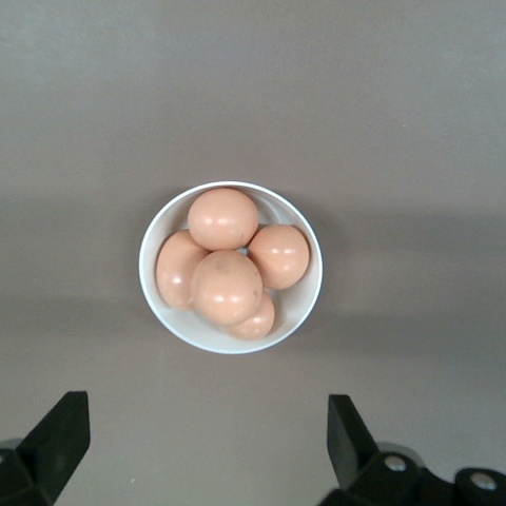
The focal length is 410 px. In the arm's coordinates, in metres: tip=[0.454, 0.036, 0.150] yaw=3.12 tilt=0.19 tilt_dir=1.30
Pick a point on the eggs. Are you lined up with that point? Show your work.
Eggs: pixel (226, 287)
Spot straight below the gripper: (224, 320)
Offset right in the picture ~ 0.002 m
Offset up in the picture ~ 0.020 m
Picture right, in the arm's axes = (cos(yaw), sin(yaw)) = (cos(3.12), sin(3.12)) = (-1.000, 0.022)
Picture up, in the arm's axes = (-sin(yaw), cos(yaw)) = (-0.022, -1.000)
Move = offset right * picture right + offset up * picture up = 0.002 * (-1.000, 0.022) + 0.020 * (-0.022, -1.000) = (-0.002, -0.020) m
Target = tip + move = (0.454, 0.036) + (-0.002, -0.020) = (0.452, 0.016) m
Distance to move = sqrt((-0.002)**2 + (-0.020)**2) = 0.02010 m
Lined up (within 0.02 m)? 0.02010 >= 0.02, so no
